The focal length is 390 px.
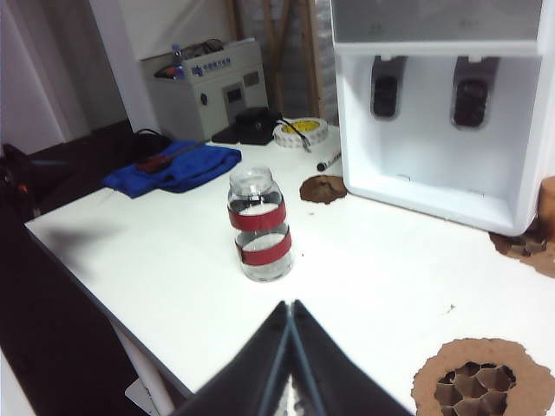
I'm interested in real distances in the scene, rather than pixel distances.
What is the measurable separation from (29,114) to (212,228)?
3.51m

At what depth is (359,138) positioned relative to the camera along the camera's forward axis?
566 mm

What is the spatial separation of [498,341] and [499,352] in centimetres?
1.2

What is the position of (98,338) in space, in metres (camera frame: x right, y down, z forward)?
(-0.689, 0.492, 1.486)

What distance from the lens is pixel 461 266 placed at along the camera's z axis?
0.43m

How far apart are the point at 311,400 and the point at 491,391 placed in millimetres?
311

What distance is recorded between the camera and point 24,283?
6.135 ft

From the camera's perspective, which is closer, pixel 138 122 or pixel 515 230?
pixel 515 230

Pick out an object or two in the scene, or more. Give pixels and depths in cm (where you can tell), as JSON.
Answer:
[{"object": "water bottle", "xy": [258, 223]}, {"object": "baffle", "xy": [471, 93], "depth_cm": 41.6}]

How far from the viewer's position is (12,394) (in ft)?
1.11

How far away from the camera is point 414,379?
0.32 m

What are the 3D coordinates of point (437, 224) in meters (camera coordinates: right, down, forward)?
(0.198, 0.022, 0.505)

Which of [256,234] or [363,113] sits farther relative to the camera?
[363,113]

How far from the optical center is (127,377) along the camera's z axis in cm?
130.2

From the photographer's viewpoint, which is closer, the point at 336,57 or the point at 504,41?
the point at 504,41

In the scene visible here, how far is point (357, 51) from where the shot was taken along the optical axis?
47.2 centimetres

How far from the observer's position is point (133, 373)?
1.32 meters

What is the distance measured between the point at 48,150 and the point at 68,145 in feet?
0.54
